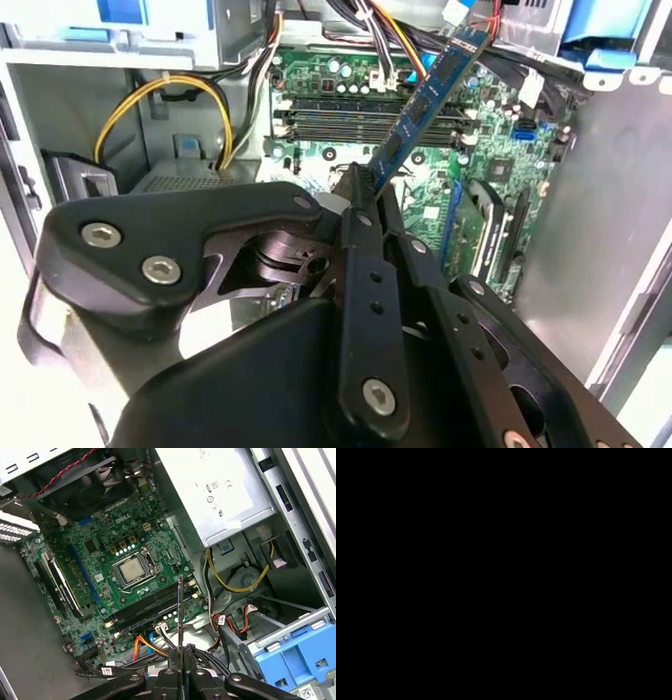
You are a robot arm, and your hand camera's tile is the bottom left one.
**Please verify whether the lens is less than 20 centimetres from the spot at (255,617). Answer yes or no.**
No

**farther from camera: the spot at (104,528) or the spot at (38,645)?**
spot at (104,528)

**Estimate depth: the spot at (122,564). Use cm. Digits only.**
34.2

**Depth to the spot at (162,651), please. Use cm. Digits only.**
29.8

